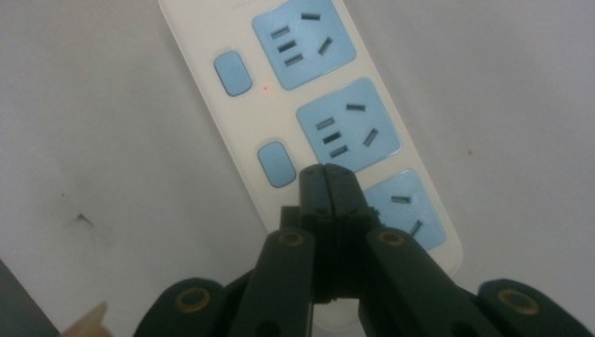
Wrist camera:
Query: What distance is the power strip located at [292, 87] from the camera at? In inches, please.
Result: 4.9 in
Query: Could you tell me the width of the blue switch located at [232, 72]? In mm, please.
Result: 10 mm
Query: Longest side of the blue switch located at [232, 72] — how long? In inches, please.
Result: 0.7 in
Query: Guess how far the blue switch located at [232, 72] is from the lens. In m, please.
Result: 0.126 m
